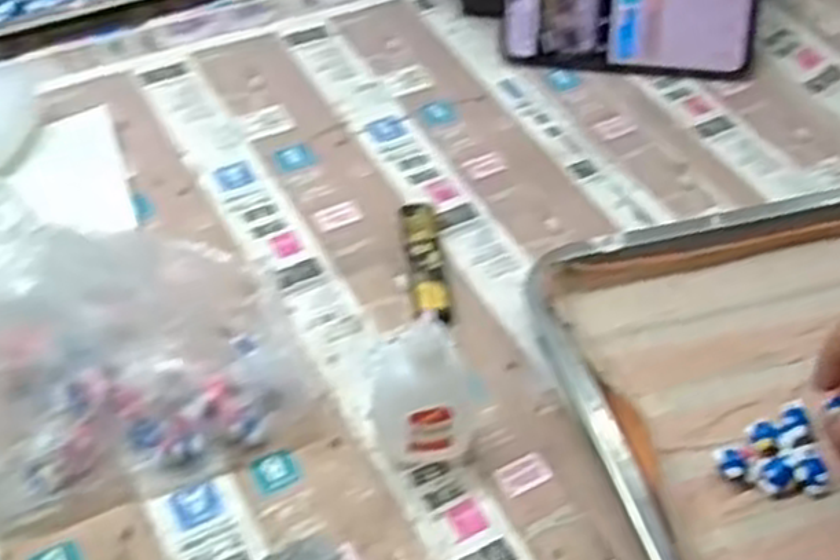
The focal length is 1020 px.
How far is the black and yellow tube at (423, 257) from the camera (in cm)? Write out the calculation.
Endpoints: (416, 202), (435, 321)
Actual size: about 6.4 cm
Size in pixels = sqrt((435 - 416)^2 + (321 - 202)^2) = 121 px
Distance = focal length * actual size / size in pixels = 1020 * 6.4 / 121 = 54.0 cm
